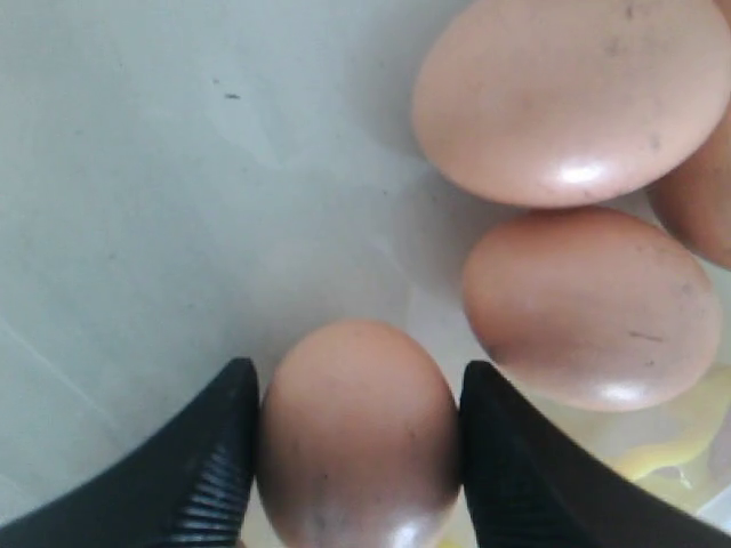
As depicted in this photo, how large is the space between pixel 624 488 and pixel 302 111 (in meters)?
0.086

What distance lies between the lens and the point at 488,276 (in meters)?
0.109

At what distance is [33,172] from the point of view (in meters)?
0.105

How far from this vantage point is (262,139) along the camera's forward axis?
0.115 metres

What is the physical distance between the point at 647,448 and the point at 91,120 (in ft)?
0.562

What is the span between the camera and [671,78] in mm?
87

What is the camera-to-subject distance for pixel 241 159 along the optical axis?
11.5cm

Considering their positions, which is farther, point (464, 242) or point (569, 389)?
point (464, 242)

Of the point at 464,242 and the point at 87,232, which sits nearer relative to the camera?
the point at 87,232

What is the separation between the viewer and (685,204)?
0.112 meters

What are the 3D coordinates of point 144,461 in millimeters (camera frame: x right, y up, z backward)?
(-30, -29, -78)

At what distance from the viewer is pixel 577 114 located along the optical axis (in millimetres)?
86

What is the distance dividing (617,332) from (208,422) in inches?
2.85

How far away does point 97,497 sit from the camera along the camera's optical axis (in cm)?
6.9

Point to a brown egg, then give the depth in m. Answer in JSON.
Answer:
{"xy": [358, 451], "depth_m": 0.095}

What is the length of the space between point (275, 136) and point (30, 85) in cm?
4.4

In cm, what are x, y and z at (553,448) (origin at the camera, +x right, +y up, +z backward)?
(2.8, -2.9, -8.4)
